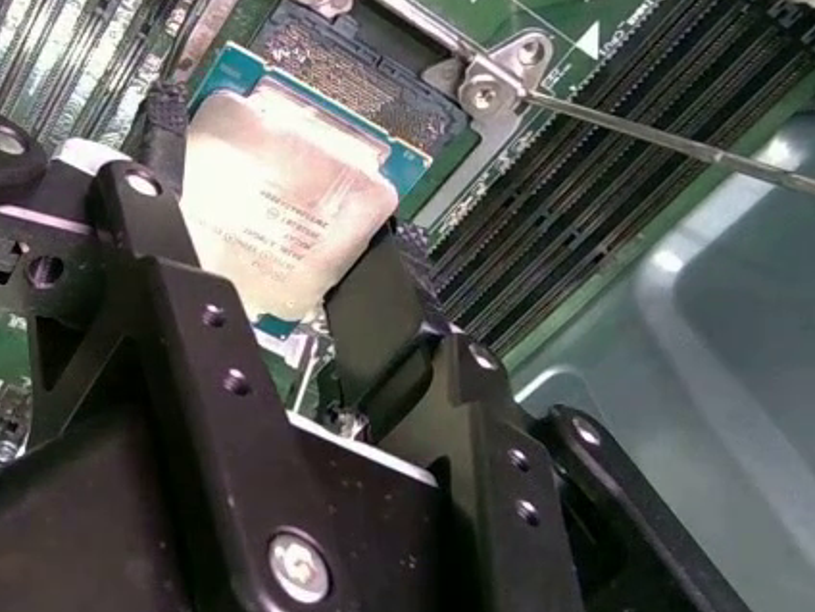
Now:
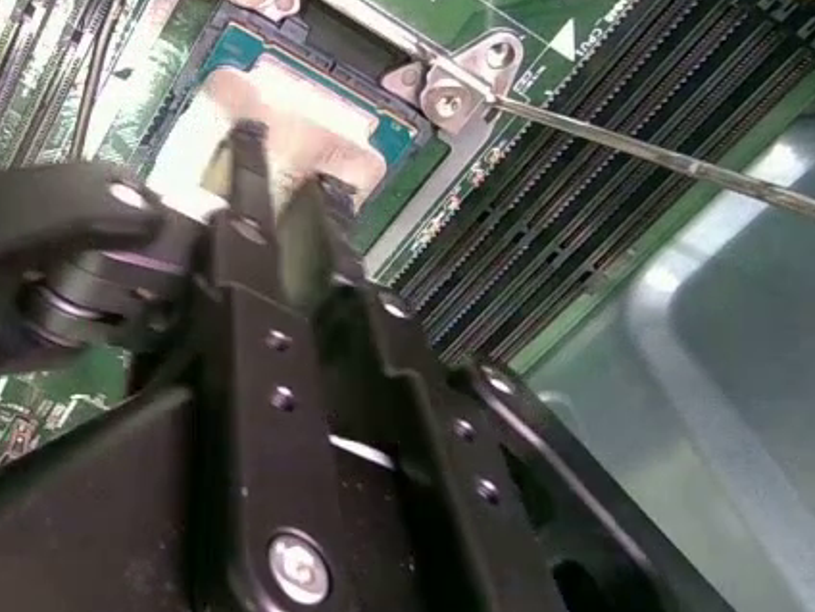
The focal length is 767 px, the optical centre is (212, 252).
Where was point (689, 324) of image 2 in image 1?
[693, 303]
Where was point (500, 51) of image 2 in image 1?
[531, 49]
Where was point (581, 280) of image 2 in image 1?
[595, 261]
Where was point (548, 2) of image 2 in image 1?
[577, 6]
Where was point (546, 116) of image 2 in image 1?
[572, 108]
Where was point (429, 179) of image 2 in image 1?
[460, 167]
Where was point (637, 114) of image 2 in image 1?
[653, 109]
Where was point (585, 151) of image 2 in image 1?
[604, 142]
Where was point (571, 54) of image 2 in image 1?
[595, 53]
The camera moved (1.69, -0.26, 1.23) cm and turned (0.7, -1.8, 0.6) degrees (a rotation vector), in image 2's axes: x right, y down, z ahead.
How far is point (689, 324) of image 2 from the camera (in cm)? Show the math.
Match in image 1: (693, 303)
Lens distortion: small
Corrected for the turn = (693, 303) rotated by (-0.7, 1.8, -0.6) degrees = (728, 308)
Parallax in x = 728 - 689 = 39 px
Pixels from centre = 728 - 212 = 516 px
Depth = (focal length * move right - pixels from centre * move ahead) / parallax = (767 * 1.69 - 516 * 1.23) / 39 = (1296.23 - 634.68) / 39 = 661.55 / 39 = 17.0 cm
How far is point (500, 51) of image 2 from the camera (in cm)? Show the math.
Match in image 1: (531, 49)
Lens distortion: small
Corrected for the turn = (531, 49) rotated by (-0.7, 1.8, -0.6) degrees = (556, 53)
Parallax in x = 556 - 500 = 56 px
Pixels from centre = 556 - 212 = 344 px
Depth = (focal length * move right - pixels from centre * move ahead) / parallax = (767 * 1.69 - 344 * 1.23) / 56 = (1296.23 - 423.12) / 56 = 873.11 / 56 = 15.6 cm
